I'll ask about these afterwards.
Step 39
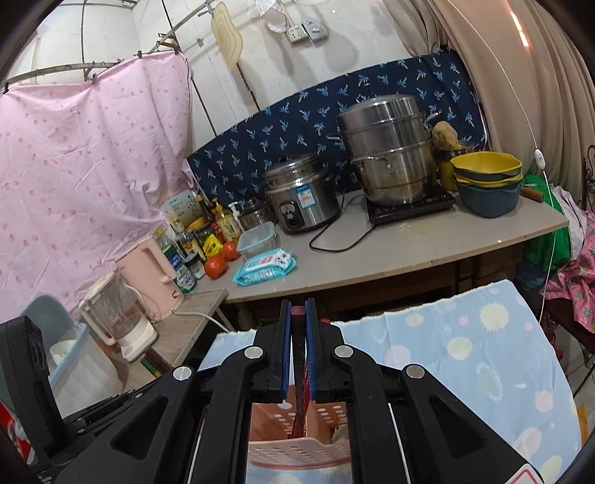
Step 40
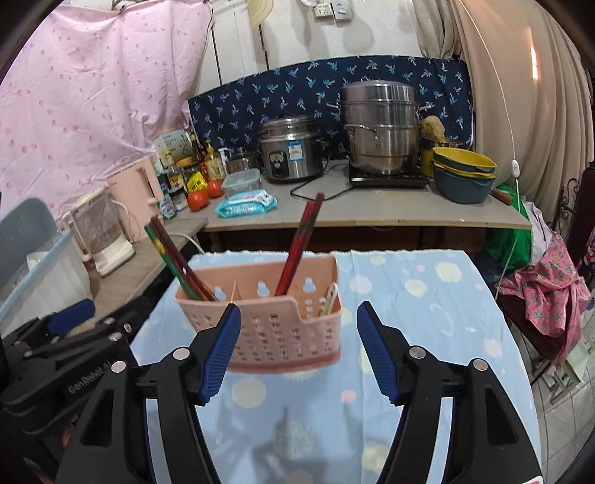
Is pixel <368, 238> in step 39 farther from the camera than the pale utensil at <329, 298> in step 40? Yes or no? Yes
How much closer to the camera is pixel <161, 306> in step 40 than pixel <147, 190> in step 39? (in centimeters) 44.8
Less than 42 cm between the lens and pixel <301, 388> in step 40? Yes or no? Yes
